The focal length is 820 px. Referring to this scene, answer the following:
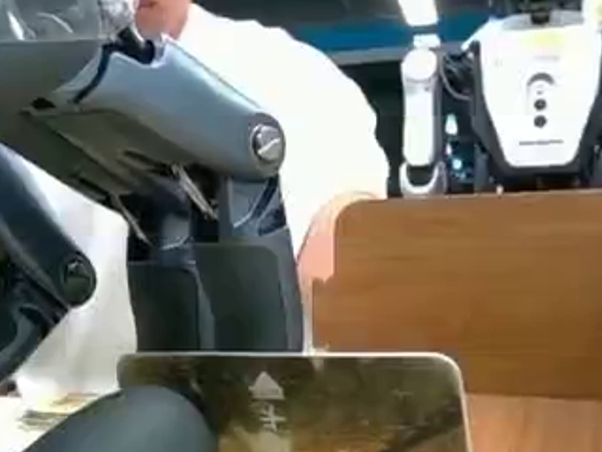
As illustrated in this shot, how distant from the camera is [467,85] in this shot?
2.129 m

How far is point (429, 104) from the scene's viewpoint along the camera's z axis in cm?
213.2

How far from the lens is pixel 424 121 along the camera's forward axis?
2.139m

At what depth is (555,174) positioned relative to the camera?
204.0 cm
